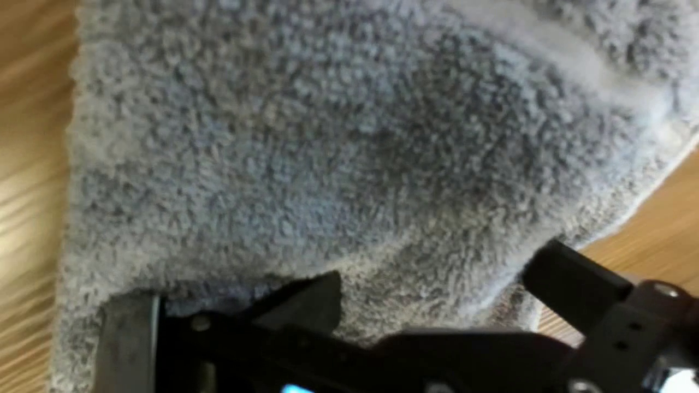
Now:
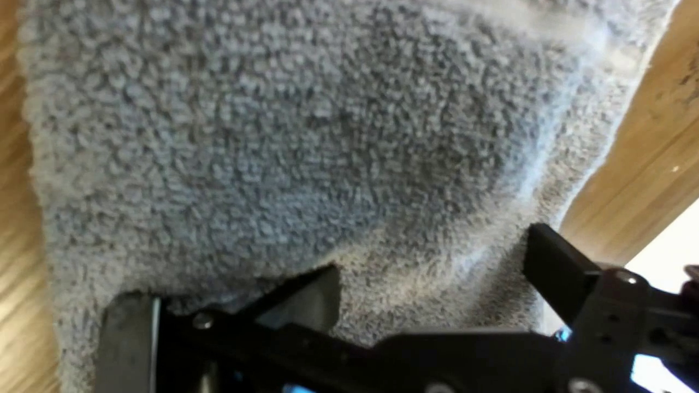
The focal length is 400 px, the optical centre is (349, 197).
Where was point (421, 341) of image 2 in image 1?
on the gripper
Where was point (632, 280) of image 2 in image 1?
on the gripper
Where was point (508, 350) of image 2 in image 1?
on the gripper
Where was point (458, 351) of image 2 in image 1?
on the gripper
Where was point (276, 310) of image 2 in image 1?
on the gripper
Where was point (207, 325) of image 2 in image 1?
on the gripper
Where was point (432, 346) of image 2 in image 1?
on the gripper
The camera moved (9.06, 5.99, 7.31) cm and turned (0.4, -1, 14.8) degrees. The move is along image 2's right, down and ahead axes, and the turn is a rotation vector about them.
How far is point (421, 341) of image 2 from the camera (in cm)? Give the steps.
In image 1: it moves with the camera, so can't triangulate
Depth by eye ≈ 8.7 cm
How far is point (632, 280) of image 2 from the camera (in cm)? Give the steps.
In image 1: it moves with the camera, so can't triangulate
Depth by eye ≈ 11.0 cm
